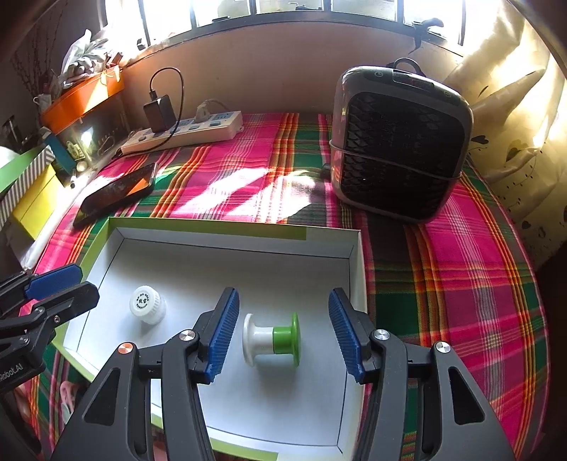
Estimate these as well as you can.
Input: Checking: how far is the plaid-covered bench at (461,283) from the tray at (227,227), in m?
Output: About 0.21 m.
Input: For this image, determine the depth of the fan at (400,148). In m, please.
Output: About 0.14 m.
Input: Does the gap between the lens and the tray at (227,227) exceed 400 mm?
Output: No.
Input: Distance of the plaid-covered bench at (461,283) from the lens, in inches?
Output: About 6 in.
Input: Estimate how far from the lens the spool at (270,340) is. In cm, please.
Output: About 11 cm.
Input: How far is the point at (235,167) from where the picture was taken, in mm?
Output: About 263 mm.
